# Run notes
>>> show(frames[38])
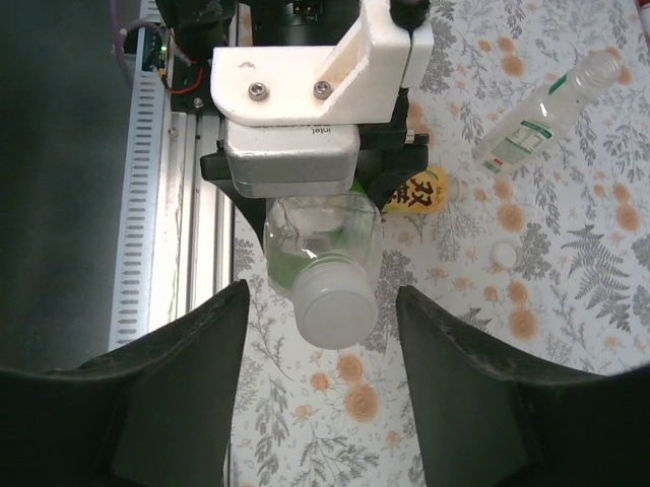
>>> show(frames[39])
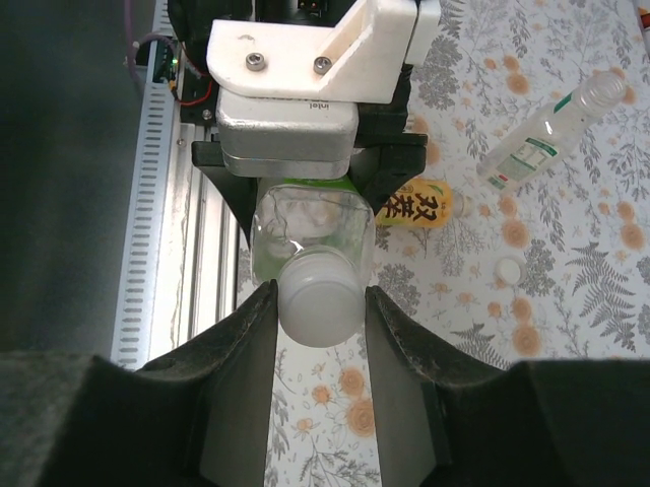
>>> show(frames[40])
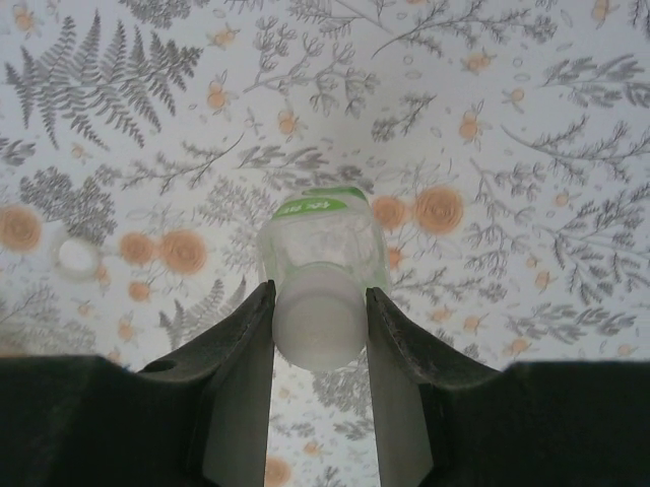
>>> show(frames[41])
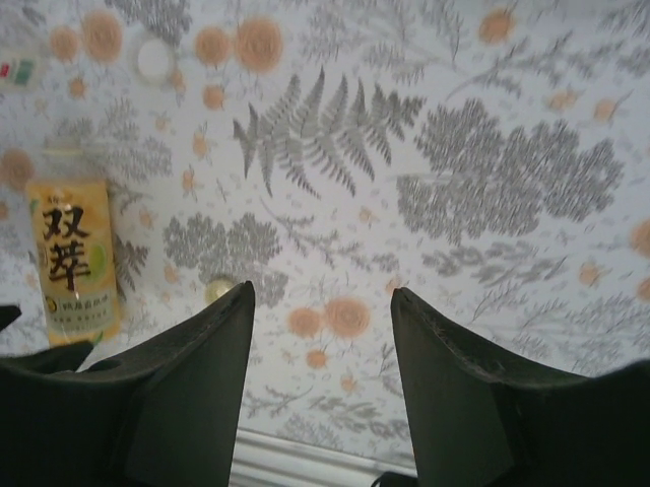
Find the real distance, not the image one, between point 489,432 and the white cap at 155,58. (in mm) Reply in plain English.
Point 489,432 and the white cap at 155,58 are 375 mm apart.
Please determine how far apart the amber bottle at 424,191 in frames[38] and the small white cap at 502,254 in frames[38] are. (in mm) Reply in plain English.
The Euclidean distance from the amber bottle at 424,191 in frames[38] to the small white cap at 502,254 in frames[38] measures 156 mm.
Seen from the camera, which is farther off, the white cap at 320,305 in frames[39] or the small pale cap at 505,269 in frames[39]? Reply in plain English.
Seen from the camera, of the white cap at 320,305 in frames[39] and the small pale cap at 505,269 in frames[39] the further one is the small pale cap.
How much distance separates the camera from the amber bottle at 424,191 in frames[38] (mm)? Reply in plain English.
The picture puts the amber bottle at 424,191 in frames[38] at a depth of 482 mm.
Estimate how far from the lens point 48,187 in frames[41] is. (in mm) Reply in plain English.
The camera's distance to point 48,187 in frames[41] comes out to 329 mm.
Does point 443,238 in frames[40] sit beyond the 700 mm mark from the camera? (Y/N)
N
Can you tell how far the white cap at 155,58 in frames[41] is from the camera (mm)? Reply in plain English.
The estimated depth of the white cap at 155,58 in frames[41] from the camera is 337 mm.
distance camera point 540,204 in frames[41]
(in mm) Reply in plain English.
Point 540,204 in frames[41] has a depth from the camera of 293 mm.
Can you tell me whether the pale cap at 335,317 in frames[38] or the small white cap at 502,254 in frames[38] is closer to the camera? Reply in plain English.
In the depth comparison of the pale cap at 335,317 in frames[38] and the small white cap at 502,254 in frames[38], the closer one is the pale cap.
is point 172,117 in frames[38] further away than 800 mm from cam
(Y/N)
N
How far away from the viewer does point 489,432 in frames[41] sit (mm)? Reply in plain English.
The distance from the camera to point 489,432 in frames[41] is 61 mm.
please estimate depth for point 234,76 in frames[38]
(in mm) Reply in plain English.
The z-distance from the camera to point 234,76 in frames[38] is 125 mm.
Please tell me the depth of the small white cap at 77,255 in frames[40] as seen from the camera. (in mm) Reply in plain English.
The distance between the lens and the small white cap at 77,255 in frames[40] is 347 mm.
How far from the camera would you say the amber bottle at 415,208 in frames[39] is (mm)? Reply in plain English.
The depth of the amber bottle at 415,208 in frames[39] is 483 mm.
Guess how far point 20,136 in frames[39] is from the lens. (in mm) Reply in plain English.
Point 20,136 in frames[39] is at a depth of 487 mm.
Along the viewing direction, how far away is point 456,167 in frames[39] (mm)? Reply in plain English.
The range from the camera to point 456,167 in frames[39] is 576 mm.
